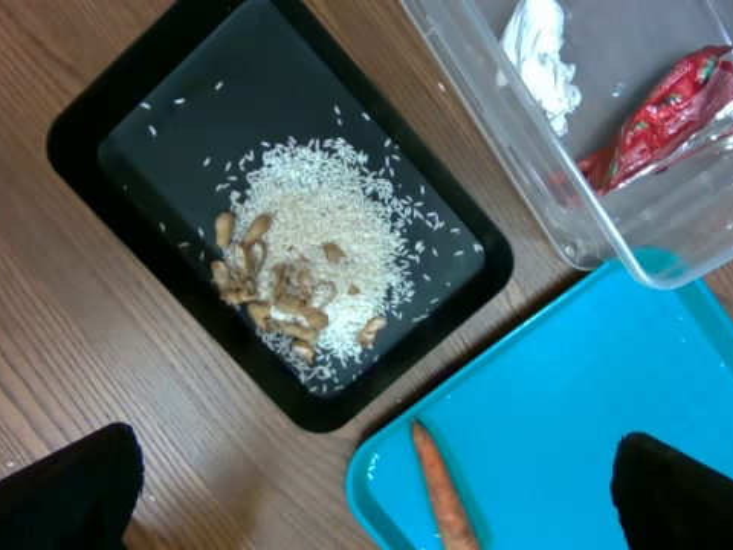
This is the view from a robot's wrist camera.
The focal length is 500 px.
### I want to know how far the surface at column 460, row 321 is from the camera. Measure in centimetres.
33.3

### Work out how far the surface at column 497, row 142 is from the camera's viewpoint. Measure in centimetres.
34.3

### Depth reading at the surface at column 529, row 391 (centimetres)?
36.8

